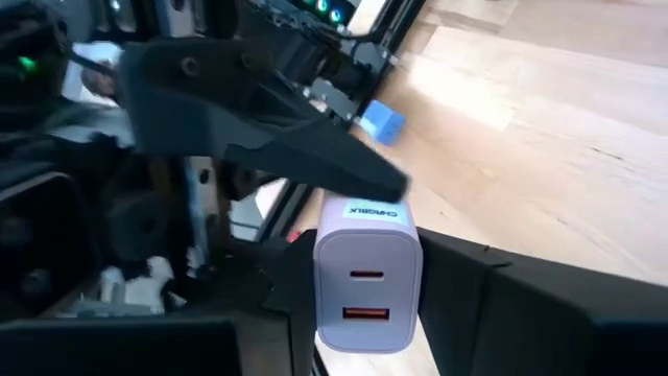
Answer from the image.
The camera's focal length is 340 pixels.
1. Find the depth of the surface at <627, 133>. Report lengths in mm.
About 269 mm.
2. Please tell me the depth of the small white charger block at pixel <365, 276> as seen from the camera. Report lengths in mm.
About 86 mm.
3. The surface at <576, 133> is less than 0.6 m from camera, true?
Yes.
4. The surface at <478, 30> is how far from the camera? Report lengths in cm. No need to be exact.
About 42 cm.
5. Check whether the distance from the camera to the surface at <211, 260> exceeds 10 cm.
Yes.
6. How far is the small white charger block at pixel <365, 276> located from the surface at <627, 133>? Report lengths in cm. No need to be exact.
About 30 cm.
